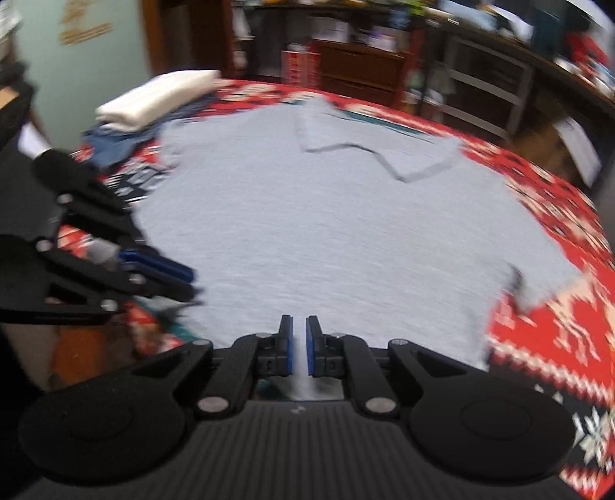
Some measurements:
- How far is pixel (429, 360) to the folded cream garment at (154, 95) in metres? Digits only.
= 0.524
- From where this photo was taken, how far away is the folded cream garment at (154, 95) in metres? Digits only.
= 0.394
- Has pixel (389, 200) got more than 0.6 metres of space between it and the camera? Yes or no?
= No
- Check whether pixel (243, 279) lies at a greater depth than pixel (426, 30). Yes or no?
= No
- In this picture, how far from the camera is pixel (135, 108) in metres? Digits only.
= 0.369
- Range to pixel (429, 360) in metres? Digits only.
= 0.077
- What distance separates pixel (197, 323) from the camera in metres? Digits only.
= 0.205
- Now find how far pixel (243, 279) is from pixel (135, 108). Use metres. Digits only.
= 0.364
